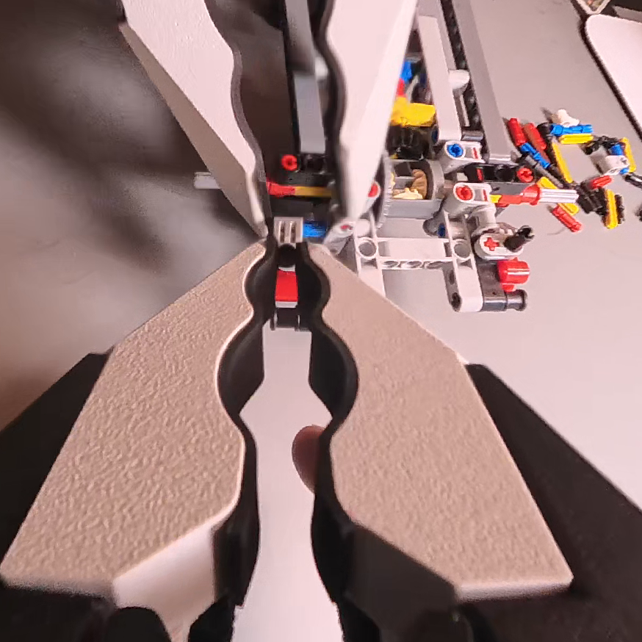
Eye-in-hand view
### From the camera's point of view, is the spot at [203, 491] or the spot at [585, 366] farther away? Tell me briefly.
The spot at [585, 366] is further.

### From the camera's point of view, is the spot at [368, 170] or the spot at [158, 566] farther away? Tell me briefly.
The spot at [368, 170] is further.

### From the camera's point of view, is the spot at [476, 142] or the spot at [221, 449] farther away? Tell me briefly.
The spot at [476, 142] is further.

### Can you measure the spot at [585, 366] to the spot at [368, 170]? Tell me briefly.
My estimate is 5.8 in.

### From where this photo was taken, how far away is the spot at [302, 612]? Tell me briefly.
About 6.4 in.

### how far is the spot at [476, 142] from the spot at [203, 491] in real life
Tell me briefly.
I'd say 6.4 in.

